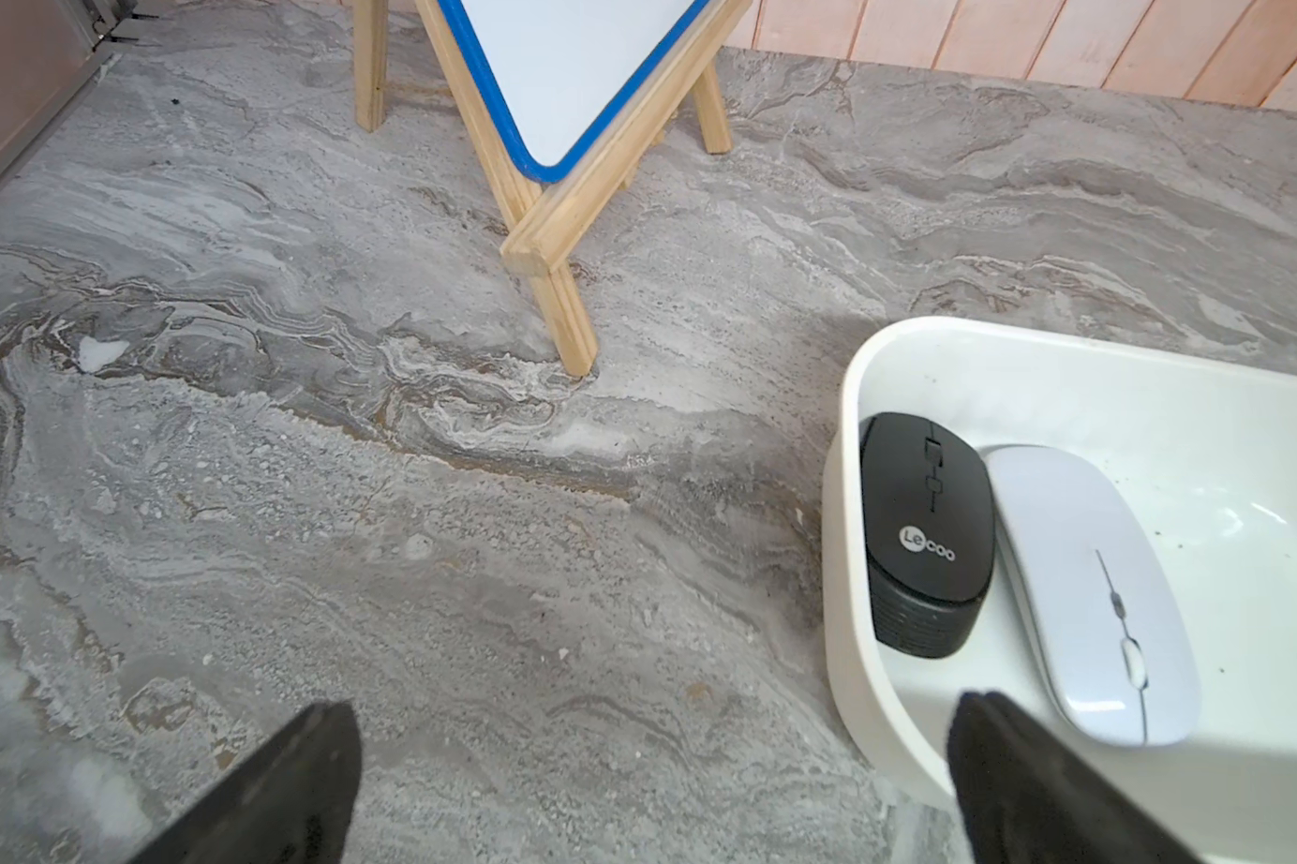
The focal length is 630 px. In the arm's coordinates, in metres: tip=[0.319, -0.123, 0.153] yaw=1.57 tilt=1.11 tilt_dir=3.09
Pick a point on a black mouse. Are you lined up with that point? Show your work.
Black mouse: pixel (924, 479)
Going straight down, the gripper lands at: (618, 795)
Error right in the image ≈ 0.117 m
Error up in the image ≈ 0.097 m
Image right, in the arm's axes = (cos(yaw), sin(yaw)) = (cos(1.57), sin(1.57)) = (0.001, 1.000)
Image up, in the arm's axes = (-sin(yaw), cos(yaw)) = (-1.000, 0.001)
Move = error right × image right + error up × image up = 0.117 × (0.001, 1.000) + 0.097 × (-1.000, 0.001) = (-0.097, 0.117) m
New position = tip + move = (0.319, -0.123) + (-0.097, 0.117) = (0.222, -0.006) m
Length of the move = √((-0.097)² + 0.117²) = 0.152 m
Lined up (within 0.02 m)? 0.152 ≥ 0.02, so no
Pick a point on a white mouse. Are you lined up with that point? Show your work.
White mouse: pixel (1098, 603)
Going straight down, the gripper lands at: (618, 795)
Error right in the image ≈ 0.174 m
Error up in the image ≈ 0.054 m
Image right, in the arm's axes = (cos(yaw), sin(yaw)) = (cos(1.57), sin(1.57)) = (0.001, 1.000)
Image up, in the arm's axes = (-sin(yaw), cos(yaw)) = (-1.000, 0.001)
Move = error right × image right + error up × image up = 0.174 × (0.001, 1.000) + 0.054 × (-1.000, 0.001) = (-0.054, 0.174) m
New position = tip + move = (0.319, -0.123) + (-0.054, 0.174) = (0.265, 0.051) m
Length of the move = √((-0.054)² + 0.174²) = 0.182 m
Lined up (within 0.02 m)? 0.182 ≥ 0.02, so no
